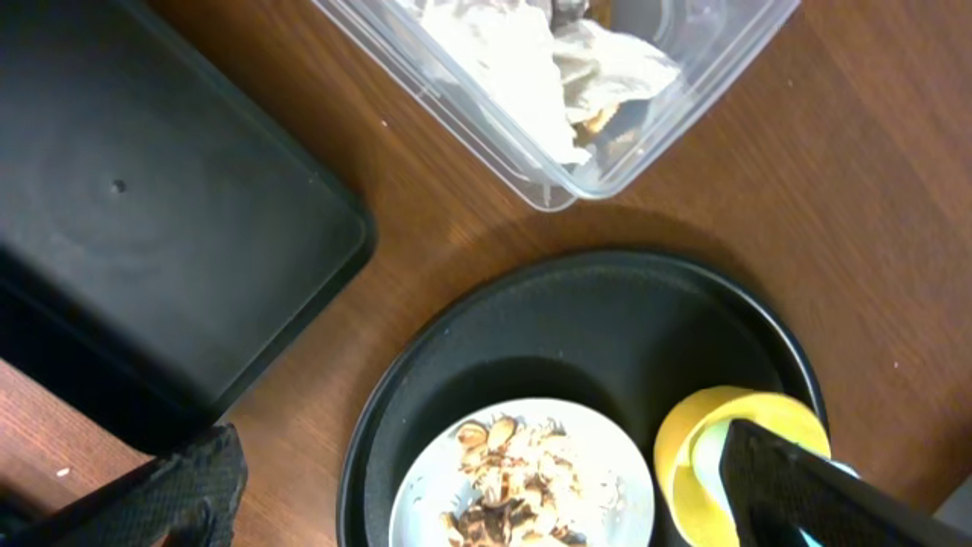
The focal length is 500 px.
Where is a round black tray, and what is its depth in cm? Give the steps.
Pixel: (609, 328)
Edge pixels: (353, 435), (776, 318)
Size in the image = sqrt((776 - 353)^2 + (435 - 318)^2) = 439 px
Real size ≈ 30.4 cm
Depth = focal length * real size / size in the image = 500 * 30.4 / 439 = 34.6 cm
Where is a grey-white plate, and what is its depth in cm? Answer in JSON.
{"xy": [436, 491], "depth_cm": 33.3}
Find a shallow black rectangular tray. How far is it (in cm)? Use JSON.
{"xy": [187, 237], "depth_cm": 29.5}
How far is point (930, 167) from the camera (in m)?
0.381
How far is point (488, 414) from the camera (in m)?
0.332
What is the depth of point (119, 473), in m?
0.307
